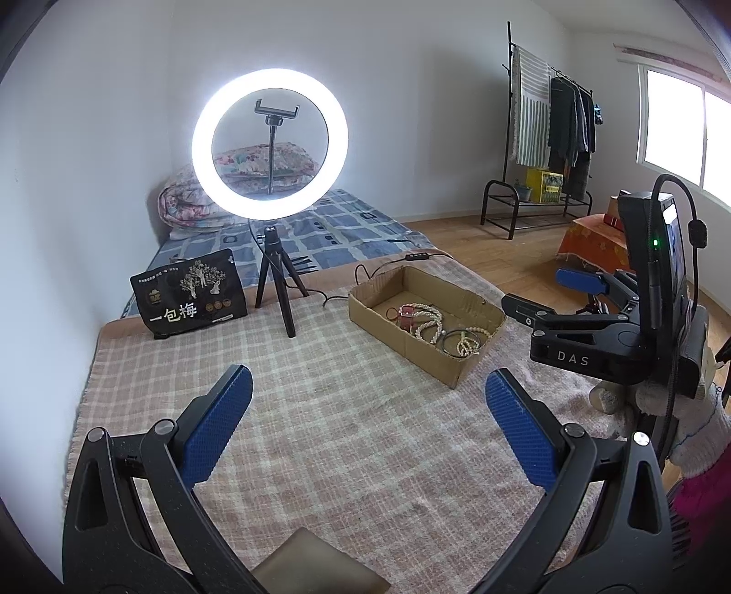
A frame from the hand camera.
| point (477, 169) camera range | 81 inches. |
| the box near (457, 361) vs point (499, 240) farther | Point (499, 240). |
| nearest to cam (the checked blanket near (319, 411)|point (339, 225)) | The checked blanket near (319, 411). |
